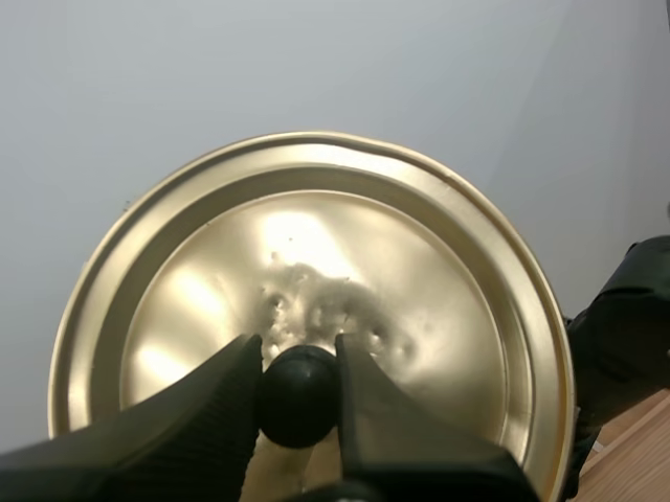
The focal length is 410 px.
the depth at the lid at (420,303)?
0.143 metres
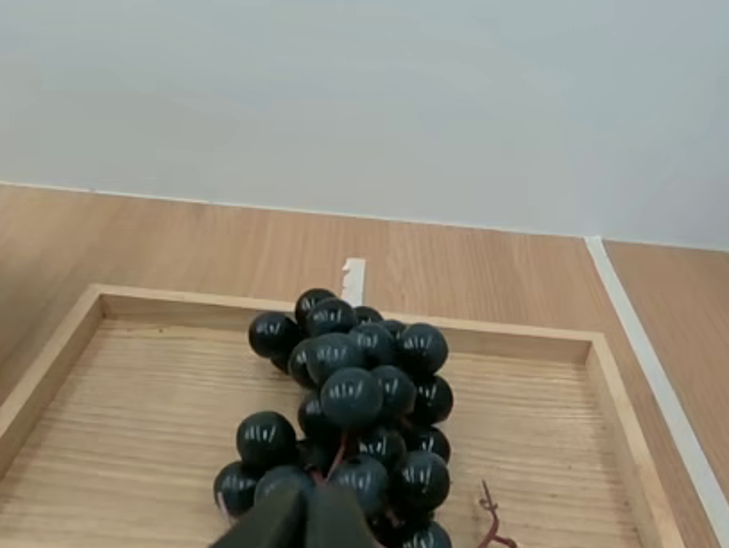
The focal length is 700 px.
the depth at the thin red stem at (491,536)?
0.236 metres
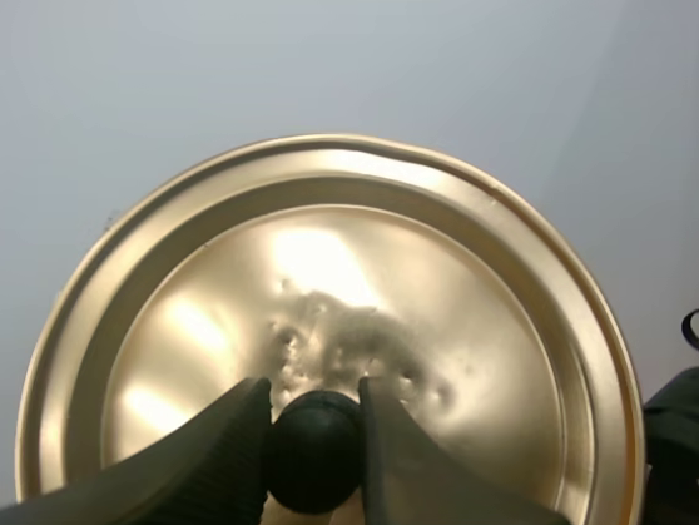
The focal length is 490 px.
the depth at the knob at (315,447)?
0.110 metres
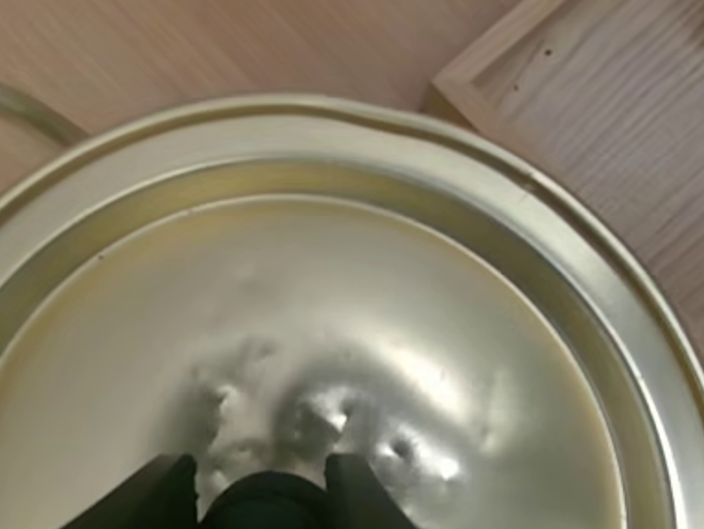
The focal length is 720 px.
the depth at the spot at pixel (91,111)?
0.230 metres
